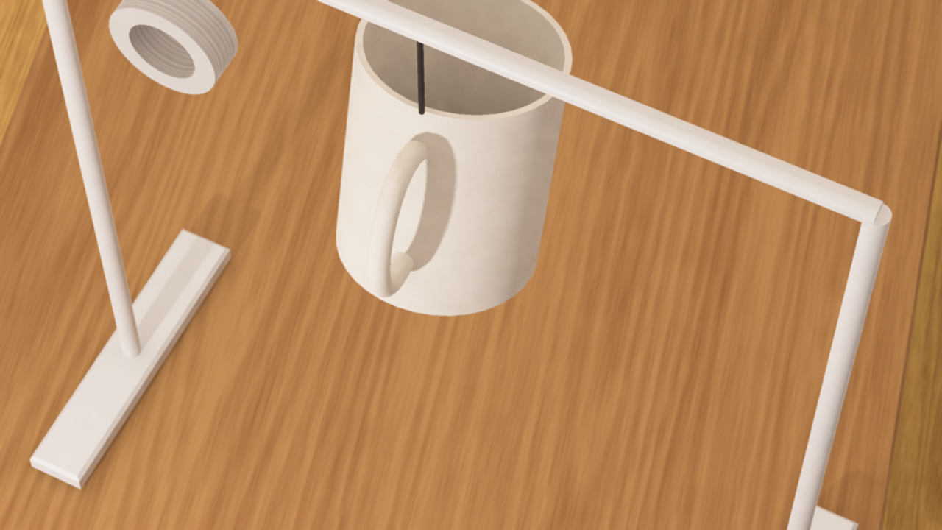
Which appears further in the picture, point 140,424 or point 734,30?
point 734,30

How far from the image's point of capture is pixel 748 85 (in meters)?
1.491

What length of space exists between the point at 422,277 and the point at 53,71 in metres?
0.453

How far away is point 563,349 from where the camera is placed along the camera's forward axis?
4.589 feet

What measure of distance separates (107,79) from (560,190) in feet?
0.890

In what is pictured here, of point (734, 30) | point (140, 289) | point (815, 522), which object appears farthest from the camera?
point (734, 30)

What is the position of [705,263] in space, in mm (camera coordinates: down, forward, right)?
(-1, 1427, 130)

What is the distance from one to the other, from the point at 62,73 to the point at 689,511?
0.412 metres

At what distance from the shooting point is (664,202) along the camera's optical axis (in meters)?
1.448

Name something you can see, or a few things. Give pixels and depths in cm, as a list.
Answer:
- mug [449,167]: 107.1 cm

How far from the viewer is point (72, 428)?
1359 mm

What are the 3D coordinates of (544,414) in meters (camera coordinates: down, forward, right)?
(0.080, 1.378, 0.039)

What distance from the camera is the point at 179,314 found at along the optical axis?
139.6cm

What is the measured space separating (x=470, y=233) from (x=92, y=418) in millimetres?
343

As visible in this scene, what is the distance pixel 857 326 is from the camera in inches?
40.26

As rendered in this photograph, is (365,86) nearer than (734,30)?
Yes

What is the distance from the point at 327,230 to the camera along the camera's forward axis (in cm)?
143.9

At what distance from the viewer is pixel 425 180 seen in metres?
1.079
